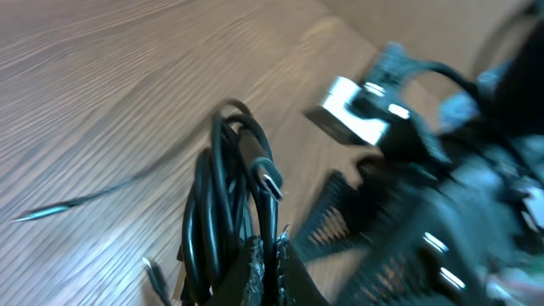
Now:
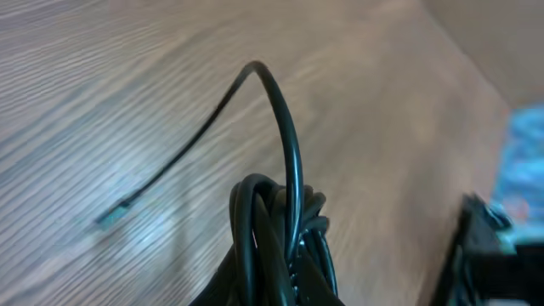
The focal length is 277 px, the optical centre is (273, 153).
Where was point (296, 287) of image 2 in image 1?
on the gripper
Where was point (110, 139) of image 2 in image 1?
[75, 189]
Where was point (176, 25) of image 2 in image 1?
[124, 73]
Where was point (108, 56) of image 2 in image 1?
[60, 112]
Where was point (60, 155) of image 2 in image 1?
[24, 214]
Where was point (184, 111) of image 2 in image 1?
[144, 150]
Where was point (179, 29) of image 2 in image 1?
[127, 76]
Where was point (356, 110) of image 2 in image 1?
[306, 121]
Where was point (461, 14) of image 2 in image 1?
[381, 24]
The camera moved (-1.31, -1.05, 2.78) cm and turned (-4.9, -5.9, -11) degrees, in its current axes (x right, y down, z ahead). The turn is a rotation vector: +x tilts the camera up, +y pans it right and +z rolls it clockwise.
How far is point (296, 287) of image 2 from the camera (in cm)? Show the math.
In image 1: it moves with the camera, so can't triangulate
Estimated depth ≈ 6.3 cm
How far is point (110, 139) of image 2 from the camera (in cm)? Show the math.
In image 1: (75, 189)
Lens distortion: small
Corrected for the turn = (75, 189) rotated by (4.9, 5.9, 11) degrees = (115, 131)
Parallax in y = 131 - 139 = -8 px, too small to triangulate
Estimated depth ≈ 27.3 cm
